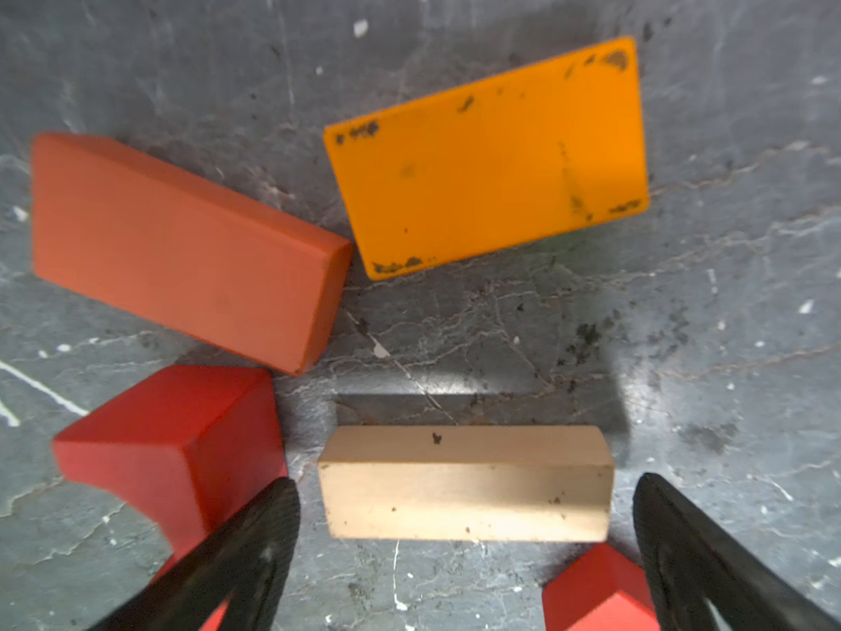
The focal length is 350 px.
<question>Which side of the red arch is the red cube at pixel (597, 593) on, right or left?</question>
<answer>right</answer>
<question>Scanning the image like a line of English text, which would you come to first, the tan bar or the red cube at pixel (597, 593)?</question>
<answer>the tan bar</answer>
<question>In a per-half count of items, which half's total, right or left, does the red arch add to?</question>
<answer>left</answer>
